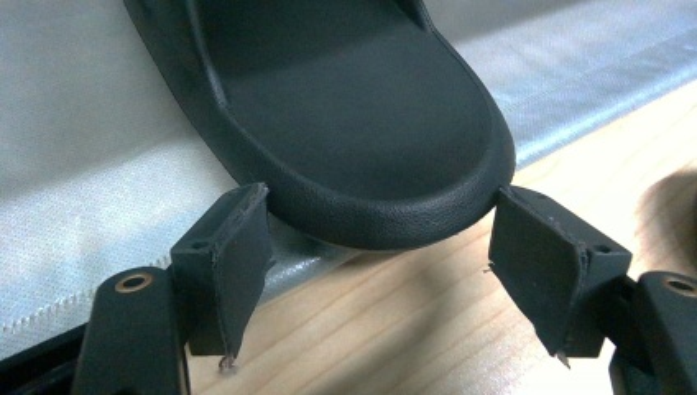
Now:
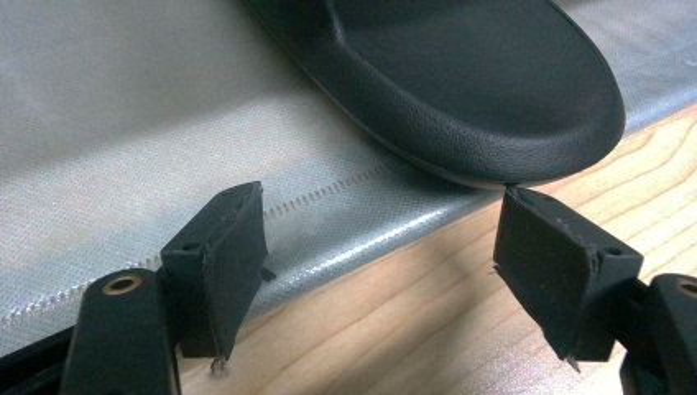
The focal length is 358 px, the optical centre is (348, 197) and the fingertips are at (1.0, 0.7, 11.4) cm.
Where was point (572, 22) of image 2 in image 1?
[459, 57]
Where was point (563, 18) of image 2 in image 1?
[449, 55]
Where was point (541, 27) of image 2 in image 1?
[426, 66]
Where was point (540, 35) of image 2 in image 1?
[425, 75]
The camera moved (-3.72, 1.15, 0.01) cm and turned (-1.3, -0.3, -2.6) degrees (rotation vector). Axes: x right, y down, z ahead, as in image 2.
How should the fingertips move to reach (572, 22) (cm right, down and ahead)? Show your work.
Match in image 1: (459, 57)
Lens distortion: small
Corrected for the turn = (459, 57) rotated by (1.3, 0.3, 2.6) degrees = (469, 53)
Parallax in x = 469 - 572 = -103 px
Pixels from centre = 469 - 348 = 121 px
Depth = (focal length × move right - pixels from centre × move ahead) / parallax = (358 × (-3.72) - 121 × 0.01) / (-103) = (-1331.76 - 1.21) / (-103) = -1332.97 / (-103) = 12.9 cm
Right of the camera ≈ 8.2 cm
Down from the camera ≈ -6.4 cm
From the fingertips = (right, down, depth) - fingertips = (8.2, -6.4, 12.9) - (1.0, 0.7, 11.4) = (7.2, -7.1, 1.5) cm
Between the fingers? no
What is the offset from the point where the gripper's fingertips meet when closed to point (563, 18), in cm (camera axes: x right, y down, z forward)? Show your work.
Match in image 1: (449, 55)
Lens distortion: small
Corrected for the turn = (449, 55) rotated by (1.3, 0.3, 2.6) degrees = (459, 50)
Parallax in x = 459 - 563 = -104 px
Pixels from centre = 459 - 348 = 111 px
Depth = (focal length × move right - pixels from centre × move ahead) / parallax = (358 × (-3.72) - 111 × 0.01) / (-104) = (-1331.76 - 1.11) / (-104) = -1332.87 / (-104) = 12.8 cm
Right of the camera ≈ 7.8 cm
Down from the camera ≈ -6.5 cm
From the fingertips = (right, down, depth) - fingertips = (7.8, -6.5, 12.8) - (1.0, 0.7, 11.4) = (6.8, -7.2, 1.4) cm
Between the fingers? no
